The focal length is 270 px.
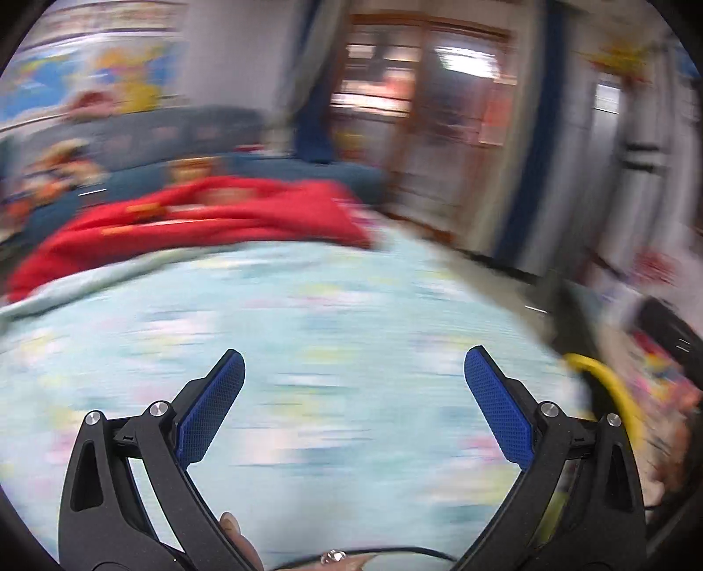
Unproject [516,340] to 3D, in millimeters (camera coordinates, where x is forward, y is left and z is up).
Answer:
(361, -259, -95)

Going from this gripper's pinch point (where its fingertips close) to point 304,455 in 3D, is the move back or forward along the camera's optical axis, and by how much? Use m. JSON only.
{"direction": "forward", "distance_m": 0.051}

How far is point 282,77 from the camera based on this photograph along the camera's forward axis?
94.53 inches

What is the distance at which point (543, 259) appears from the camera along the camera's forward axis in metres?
1.84

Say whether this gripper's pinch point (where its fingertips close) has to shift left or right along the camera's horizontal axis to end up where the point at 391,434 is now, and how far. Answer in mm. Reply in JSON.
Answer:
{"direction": "right", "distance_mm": 36}

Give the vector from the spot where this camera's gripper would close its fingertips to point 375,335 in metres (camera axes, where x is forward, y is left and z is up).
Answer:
(0.192, -0.029, -0.033)

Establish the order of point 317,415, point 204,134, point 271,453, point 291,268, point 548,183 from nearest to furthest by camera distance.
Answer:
point 271,453 → point 317,415 → point 291,268 → point 548,183 → point 204,134

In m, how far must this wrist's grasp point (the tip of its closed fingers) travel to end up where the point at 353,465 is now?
0.12

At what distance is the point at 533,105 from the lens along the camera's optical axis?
1338mm

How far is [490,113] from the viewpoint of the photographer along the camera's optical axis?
5.968ft

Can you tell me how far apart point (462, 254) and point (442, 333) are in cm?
204.5

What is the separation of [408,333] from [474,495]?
8.58 inches

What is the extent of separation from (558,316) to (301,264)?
1442 mm

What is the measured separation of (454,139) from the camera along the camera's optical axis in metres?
2.09

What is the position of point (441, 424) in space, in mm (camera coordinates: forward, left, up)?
(225, -88, -141)

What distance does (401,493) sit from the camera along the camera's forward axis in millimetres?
162

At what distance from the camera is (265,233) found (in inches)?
18.38

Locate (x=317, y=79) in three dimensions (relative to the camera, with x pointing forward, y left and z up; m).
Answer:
(2.072, 0.326, 1.927)

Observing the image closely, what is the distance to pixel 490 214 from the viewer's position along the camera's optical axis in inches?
74.09

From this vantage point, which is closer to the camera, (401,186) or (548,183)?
(548,183)

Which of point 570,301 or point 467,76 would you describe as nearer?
point 570,301

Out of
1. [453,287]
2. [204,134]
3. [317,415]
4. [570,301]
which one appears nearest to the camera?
[317,415]

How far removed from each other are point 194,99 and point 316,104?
51.74 inches

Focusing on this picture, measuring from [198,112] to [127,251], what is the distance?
2454mm

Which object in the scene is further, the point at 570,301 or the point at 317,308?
the point at 570,301

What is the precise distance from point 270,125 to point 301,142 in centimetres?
77.1

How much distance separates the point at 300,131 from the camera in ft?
7.23
